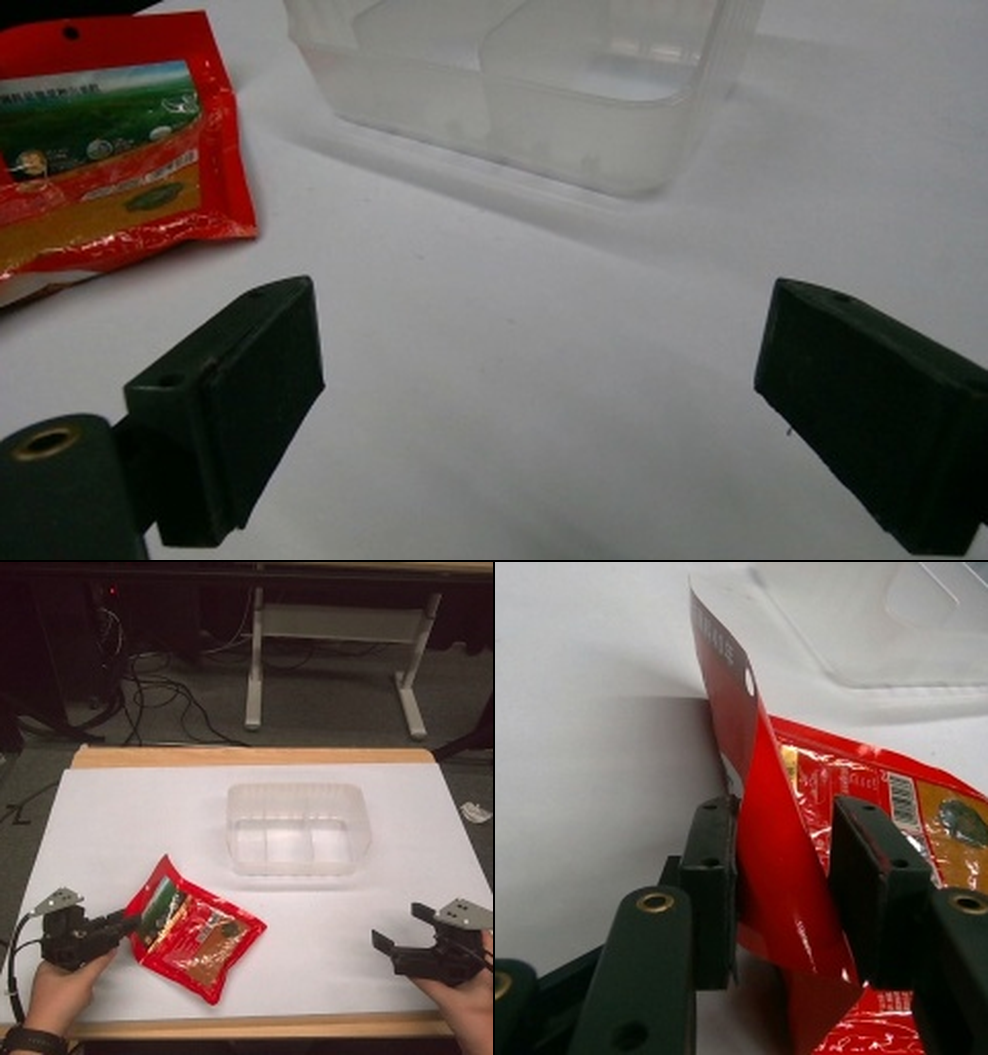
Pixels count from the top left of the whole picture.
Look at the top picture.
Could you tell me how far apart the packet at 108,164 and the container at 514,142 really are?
I get 9.3 inches.
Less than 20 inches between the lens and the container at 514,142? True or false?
True
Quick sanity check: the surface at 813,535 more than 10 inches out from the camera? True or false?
False
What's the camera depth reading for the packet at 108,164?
It's about 11.4 inches away.
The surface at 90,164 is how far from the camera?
It's about 11.4 inches away.
